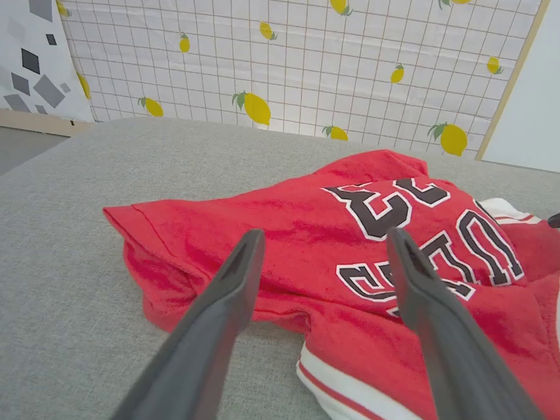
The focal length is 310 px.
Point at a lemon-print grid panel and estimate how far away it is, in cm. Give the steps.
Position in the image: (289, 64)
Edges: (85, 78), (515, 78)
Apparent span = 515 − 85 = 430 px
Real span ≈ 122.8 cm
Depth = focal length × real span / apparent span = 310 × 122.8 / 430 = 88.5 cm
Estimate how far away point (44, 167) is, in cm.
31.8
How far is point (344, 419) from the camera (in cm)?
15.3
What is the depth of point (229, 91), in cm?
89.5
